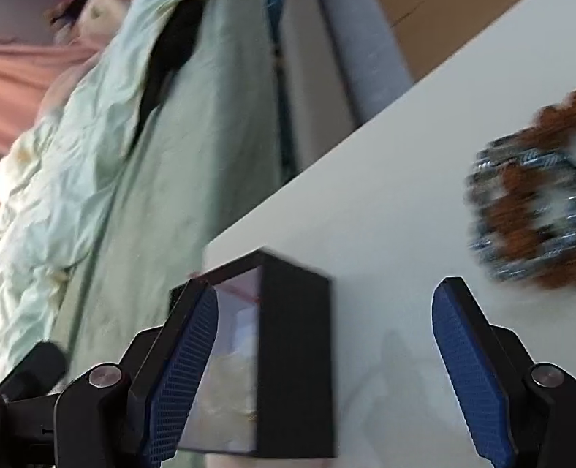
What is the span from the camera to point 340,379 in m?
0.250

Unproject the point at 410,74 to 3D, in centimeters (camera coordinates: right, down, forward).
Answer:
(27.5, -35.5, 94.4)

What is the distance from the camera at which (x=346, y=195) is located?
300mm

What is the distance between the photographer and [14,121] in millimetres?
1947

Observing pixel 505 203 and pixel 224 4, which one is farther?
pixel 224 4

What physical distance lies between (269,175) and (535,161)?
0.418m

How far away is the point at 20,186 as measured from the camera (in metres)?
1.384

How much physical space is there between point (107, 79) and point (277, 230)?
0.969 metres

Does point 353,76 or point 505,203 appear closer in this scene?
point 505,203

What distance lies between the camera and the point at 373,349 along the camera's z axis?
24.0 centimetres

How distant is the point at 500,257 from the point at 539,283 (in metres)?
0.025

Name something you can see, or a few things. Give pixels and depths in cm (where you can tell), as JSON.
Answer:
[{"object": "grey bead bracelet", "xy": [524, 216]}, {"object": "box", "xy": [297, 358], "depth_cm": 23.8}]

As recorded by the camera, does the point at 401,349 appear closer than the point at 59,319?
Yes

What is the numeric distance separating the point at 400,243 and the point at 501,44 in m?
0.136

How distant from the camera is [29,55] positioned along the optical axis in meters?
1.642

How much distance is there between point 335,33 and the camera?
1251mm

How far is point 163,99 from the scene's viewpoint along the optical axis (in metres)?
0.742

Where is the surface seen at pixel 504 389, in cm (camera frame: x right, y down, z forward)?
(3.9, 3.0, 7.3)
